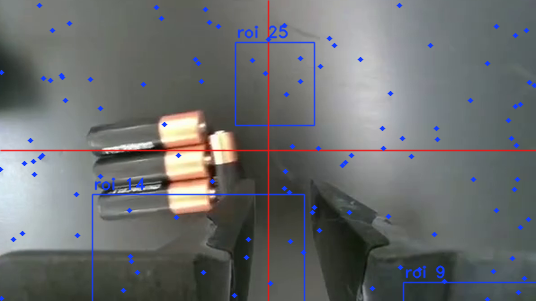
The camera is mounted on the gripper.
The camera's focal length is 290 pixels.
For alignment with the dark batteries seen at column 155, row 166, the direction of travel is left.
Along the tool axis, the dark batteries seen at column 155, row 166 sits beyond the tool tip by 0.5 inches.
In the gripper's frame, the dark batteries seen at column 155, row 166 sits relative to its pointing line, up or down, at 0.2 inches up.
